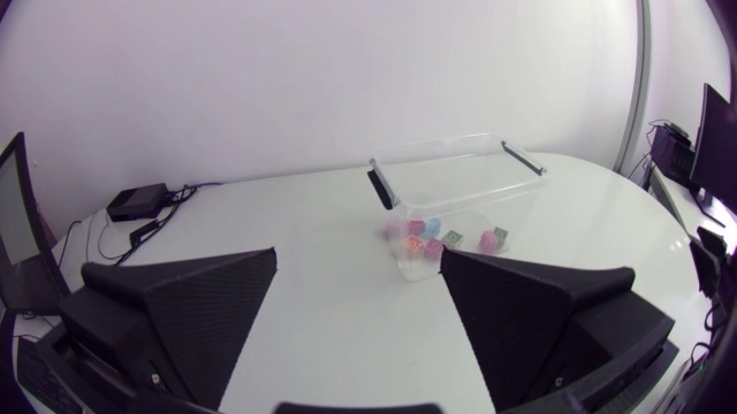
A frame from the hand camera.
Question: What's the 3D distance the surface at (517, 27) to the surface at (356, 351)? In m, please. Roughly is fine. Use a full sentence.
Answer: Going straight from the surface at (517, 27) to the surface at (356, 351) covers 0.89m.

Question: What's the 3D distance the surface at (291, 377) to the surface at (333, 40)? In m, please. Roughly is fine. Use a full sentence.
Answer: Going straight from the surface at (291, 377) to the surface at (333, 40) covers 0.69m.

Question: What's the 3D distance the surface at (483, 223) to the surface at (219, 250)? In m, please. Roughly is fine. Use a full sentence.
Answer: Going straight from the surface at (483, 223) to the surface at (219, 250) covers 0.51m.

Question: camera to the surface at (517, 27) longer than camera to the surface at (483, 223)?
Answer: yes

